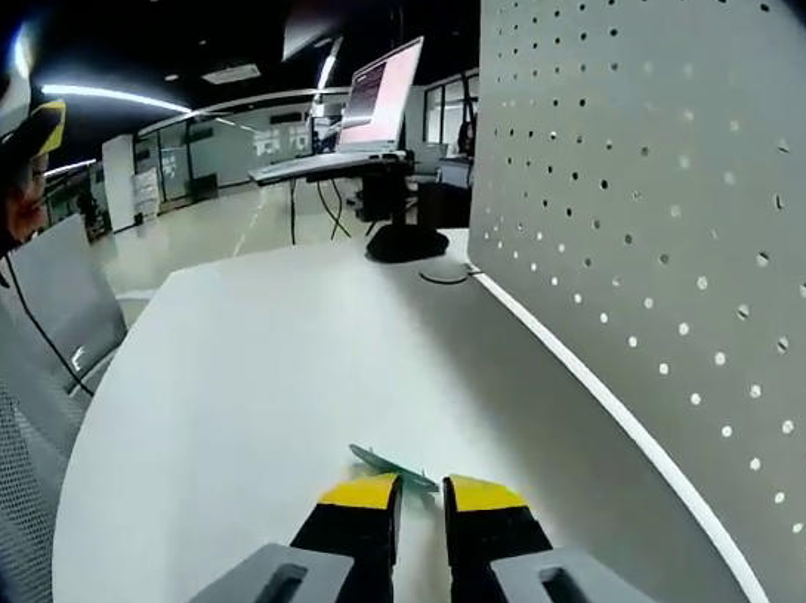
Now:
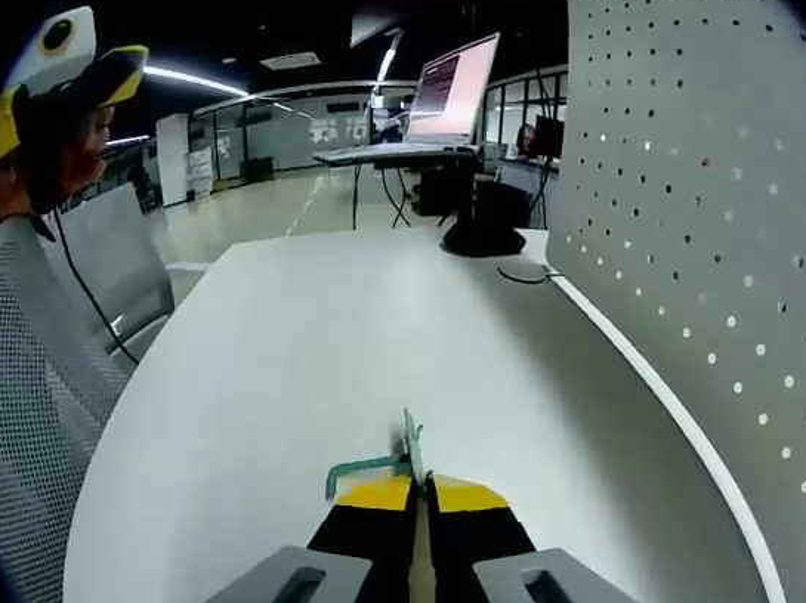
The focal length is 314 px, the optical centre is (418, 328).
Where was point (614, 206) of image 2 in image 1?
[525, 198]
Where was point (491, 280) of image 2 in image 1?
[414, 284]
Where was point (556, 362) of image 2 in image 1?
[471, 360]
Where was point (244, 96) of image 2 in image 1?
[188, 113]
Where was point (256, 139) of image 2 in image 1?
[200, 156]
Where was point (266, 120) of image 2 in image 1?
[209, 136]
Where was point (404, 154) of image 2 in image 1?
[332, 166]
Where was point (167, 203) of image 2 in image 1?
[116, 228]
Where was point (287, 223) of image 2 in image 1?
[235, 240]
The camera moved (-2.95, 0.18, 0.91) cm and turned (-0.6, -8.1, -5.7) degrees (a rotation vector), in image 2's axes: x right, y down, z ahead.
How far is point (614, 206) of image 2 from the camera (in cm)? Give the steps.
Match in image 1: (525, 198)
Lens distortion: too large to triangulate
Depth ≈ 19.6 cm
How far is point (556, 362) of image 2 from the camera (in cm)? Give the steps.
Match in image 1: (471, 360)
Lens distortion: too large to triangulate
Depth ≈ 19.6 cm
